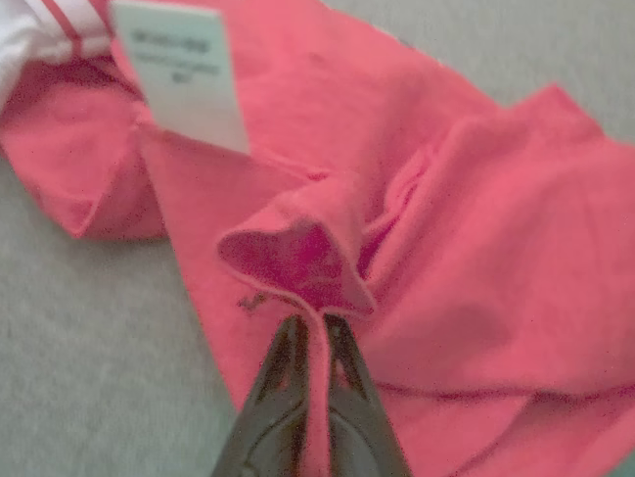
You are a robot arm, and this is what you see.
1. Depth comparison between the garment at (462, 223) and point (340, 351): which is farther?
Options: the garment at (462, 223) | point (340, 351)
the garment at (462, 223)
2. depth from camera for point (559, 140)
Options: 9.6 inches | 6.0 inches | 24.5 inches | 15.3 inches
6.0 inches
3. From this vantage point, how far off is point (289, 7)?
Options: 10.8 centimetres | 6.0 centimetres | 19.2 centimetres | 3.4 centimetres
19.2 centimetres
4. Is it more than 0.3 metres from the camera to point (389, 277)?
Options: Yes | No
No
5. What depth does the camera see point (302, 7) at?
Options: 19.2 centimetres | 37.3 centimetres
19.2 centimetres
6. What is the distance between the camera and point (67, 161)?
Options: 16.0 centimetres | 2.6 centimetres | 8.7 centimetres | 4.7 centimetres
16.0 centimetres
